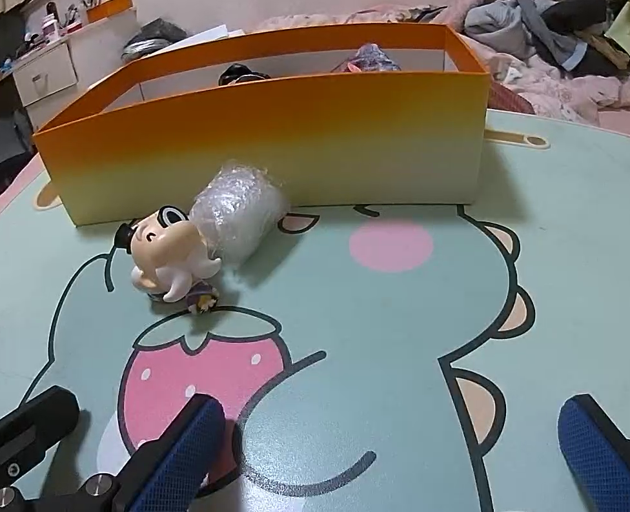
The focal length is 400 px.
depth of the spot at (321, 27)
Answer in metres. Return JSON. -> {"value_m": 0.242}
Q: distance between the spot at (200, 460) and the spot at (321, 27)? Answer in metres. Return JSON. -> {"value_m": 0.259}
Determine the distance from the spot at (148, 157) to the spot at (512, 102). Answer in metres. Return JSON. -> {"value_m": 0.351}
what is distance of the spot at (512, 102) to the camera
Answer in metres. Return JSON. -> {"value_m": 0.355}
